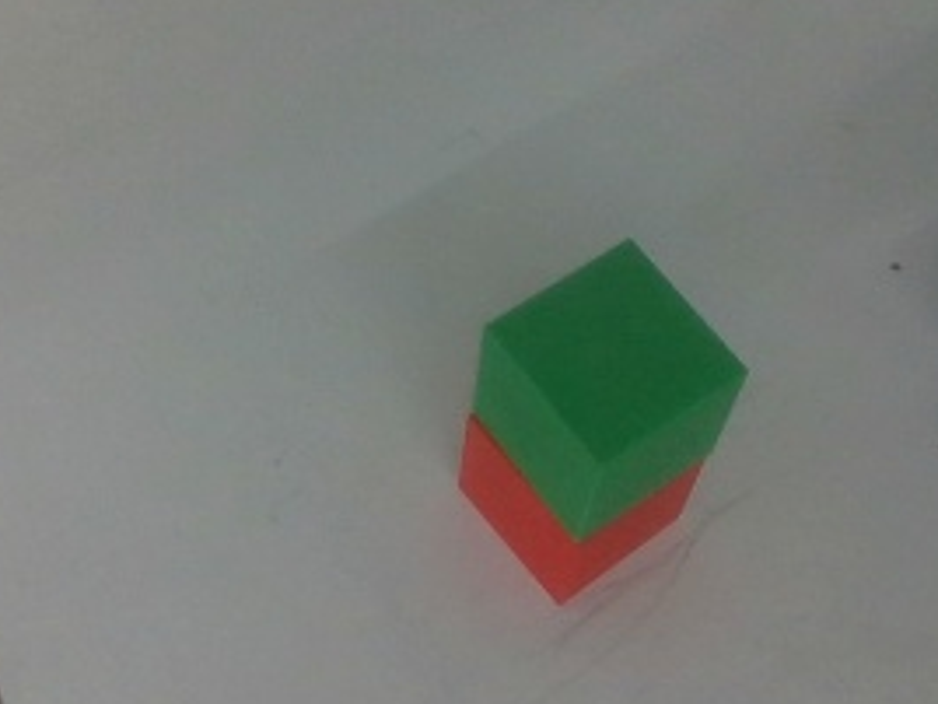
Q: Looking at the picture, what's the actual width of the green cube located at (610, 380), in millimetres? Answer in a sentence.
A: Edge to edge, the green cube located at (610, 380) spans 61 mm.
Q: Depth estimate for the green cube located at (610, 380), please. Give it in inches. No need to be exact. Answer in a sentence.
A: The depth of the green cube located at (610, 380) is 15 in.
